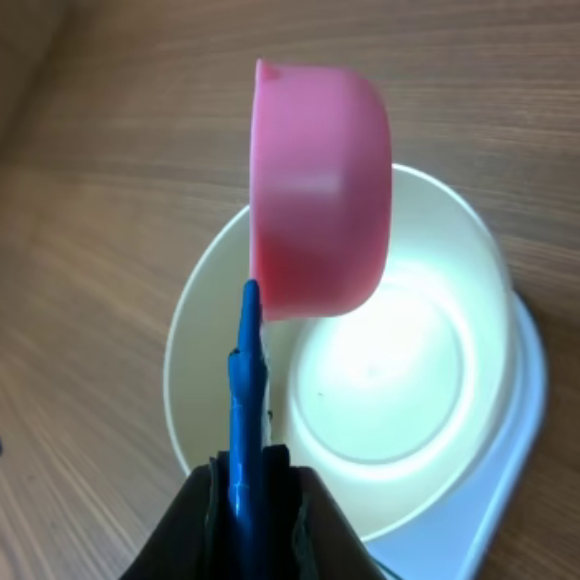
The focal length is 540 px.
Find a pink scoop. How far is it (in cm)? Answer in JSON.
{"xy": [319, 200], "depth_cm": 12.7}
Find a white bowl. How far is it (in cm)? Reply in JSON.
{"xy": [389, 372], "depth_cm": 26.7}
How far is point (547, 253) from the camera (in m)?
0.277
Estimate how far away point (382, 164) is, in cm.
13.0
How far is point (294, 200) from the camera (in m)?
0.127
